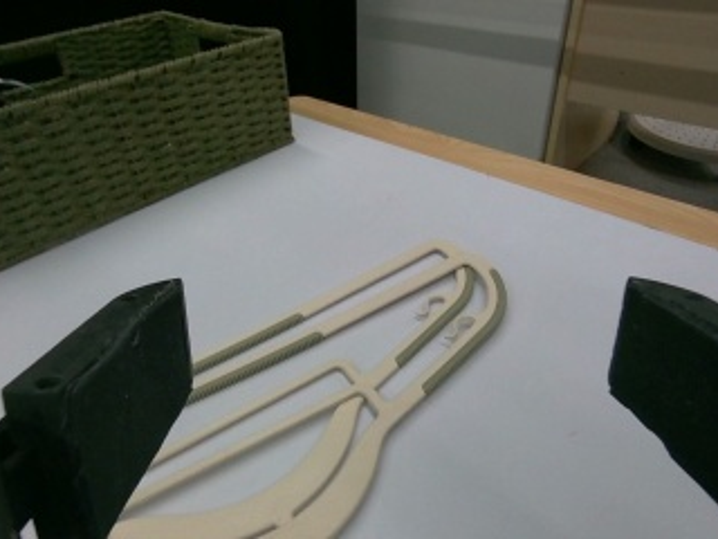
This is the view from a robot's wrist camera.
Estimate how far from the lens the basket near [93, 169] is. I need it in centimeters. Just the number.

42.1

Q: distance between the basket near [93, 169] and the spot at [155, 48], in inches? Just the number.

12.6

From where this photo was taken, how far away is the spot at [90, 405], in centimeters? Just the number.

6.3

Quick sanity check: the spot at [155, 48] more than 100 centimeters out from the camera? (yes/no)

no

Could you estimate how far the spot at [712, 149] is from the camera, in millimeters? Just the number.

1563

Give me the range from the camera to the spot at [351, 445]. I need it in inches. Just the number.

10.1

